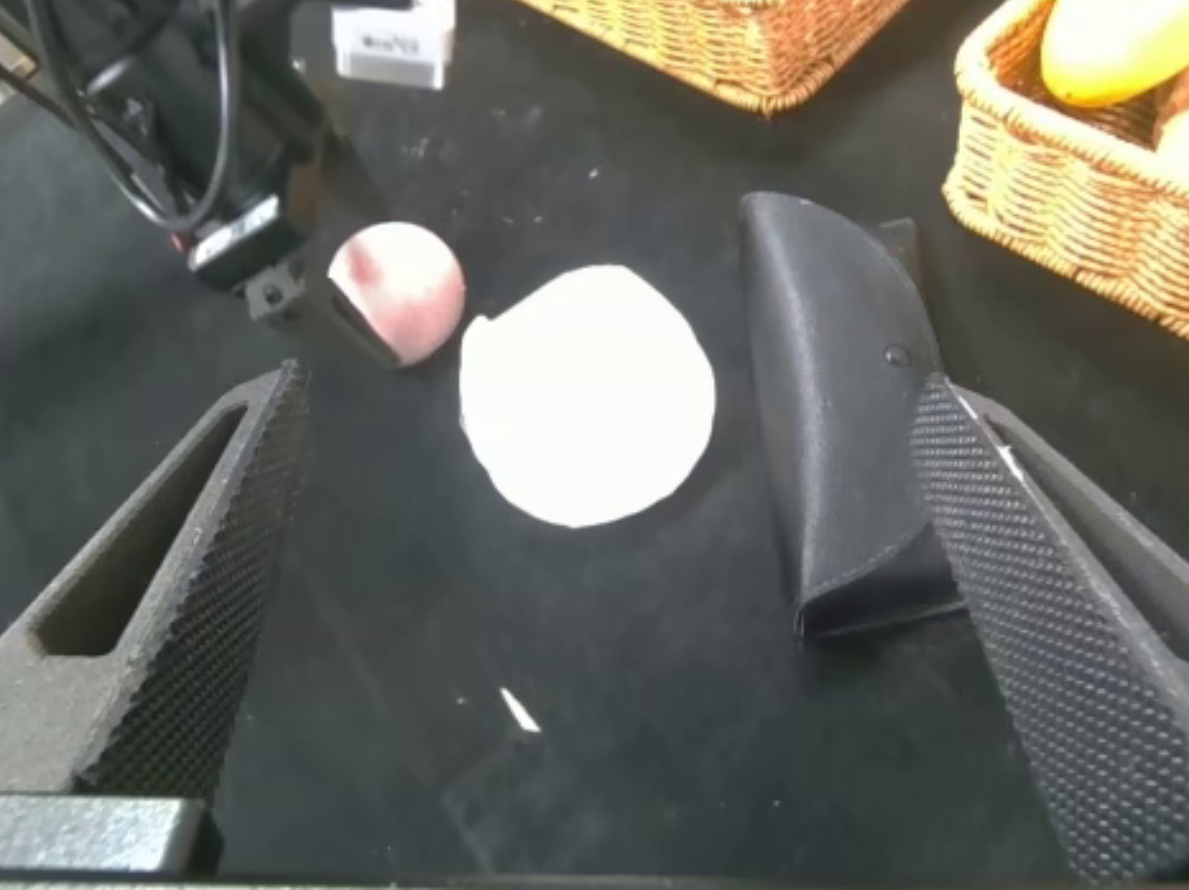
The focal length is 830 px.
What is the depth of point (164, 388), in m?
0.460
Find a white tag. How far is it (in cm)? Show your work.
Position in the image: (391, 44)
Edges: (332, 30), (452, 30)
Span in pixels = 452 - 332 = 120 px
True span ≈ 4.1 cm
Distance from the camera = focal length * true span / span in pixels = 830 * 4.1 / 120 = 28.4 cm
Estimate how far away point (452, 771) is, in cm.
31.0
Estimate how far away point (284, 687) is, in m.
0.350
